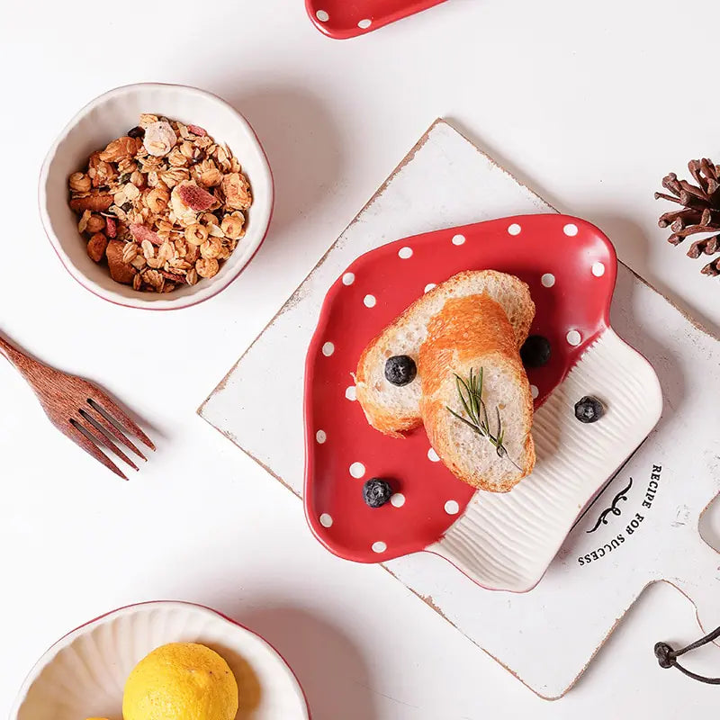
Estimate the distance that separates the dried fruit piece at (118, 264) and the second bread slice at (413, 333). Roughly is fine. Reply in plain English. Answer: Just about 16 centimeters.
how far away is the point at (53, 557) from the camera in this shot
Roughly is fine. Reply in plain English. Answer: Approximately 71 centimeters.
how far is it the red polka dot dish at (555, 390) to the white ceramic bowl at (117, 124)
Roughly is fine. Reply in plain English. Answer: Around 27 centimeters.
How far does the camera sit from the white ceramic bowl at (117, 124)? Roughly is fine. Reply in plain English. Answer: I'd estimate 67 centimeters.
If I'm looking through this camera, how far away is the dried fruit piece at (118, 264)? Roughly is fine. Reply in plain English. Answer: 67 centimeters.
Please tell me the depth of the rosemary sprig as seen from the camera. Roughly is fine. Reply in plain English. Answer: I'd estimate 62 centimeters.
how far away is the red polka dot dish at (555, 390) from the camera in this shot
Roughly is fine. Reply in plain English. Answer: The red polka dot dish at (555, 390) sits about 67 centimeters away.
